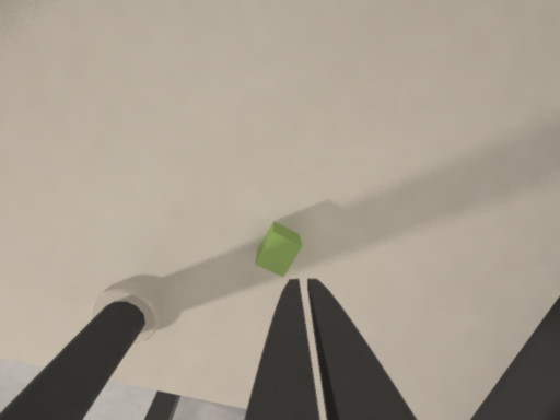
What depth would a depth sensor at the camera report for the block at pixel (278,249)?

11.4 inches

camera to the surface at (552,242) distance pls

13.2 inches

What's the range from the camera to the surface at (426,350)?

15.1 inches

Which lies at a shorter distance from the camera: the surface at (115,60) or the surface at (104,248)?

the surface at (115,60)

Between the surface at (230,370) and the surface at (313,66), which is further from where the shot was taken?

the surface at (230,370)

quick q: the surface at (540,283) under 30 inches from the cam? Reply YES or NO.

YES

